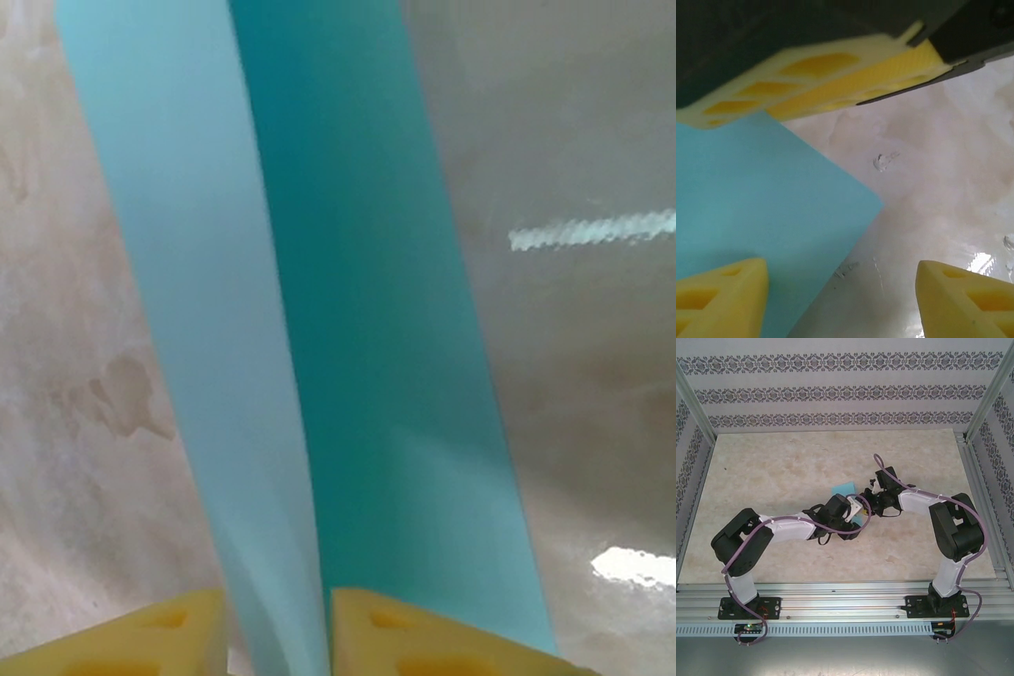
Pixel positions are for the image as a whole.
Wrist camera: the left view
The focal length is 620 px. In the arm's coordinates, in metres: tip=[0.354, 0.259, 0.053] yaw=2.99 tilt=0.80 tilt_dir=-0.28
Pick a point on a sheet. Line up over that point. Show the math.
Sheet: pixel (369, 359)
Going straight down, the gripper lands at: (433, 508)
Gap right in the image ~ -0.016 m
Gap up in the image ~ 0.028 m
Image right, in the arm's axes = (cos(yaw), sin(yaw)) = (cos(2.99), sin(2.99)) = (-0.989, 0.151)
Image up, in the arm's axes = (-sin(yaw), cos(yaw)) = (-0.151, -0.989)
Move = gap right * image right + gap up * image up = -0.016 * (-0.989, 0.151) + 0.028 * (-0.151, -0.989) = (0.012, -0.030) m
New position = tip + move = (0.354, 0.259) + (0.012, -0.030) = (0.366, 0.229) m
Distance to move = sqrt(0.012**2 + (-0.030)**2) = 0.032 m
Lined up before moving (within 0.02 m)? 0.032 >= 0.02, so no
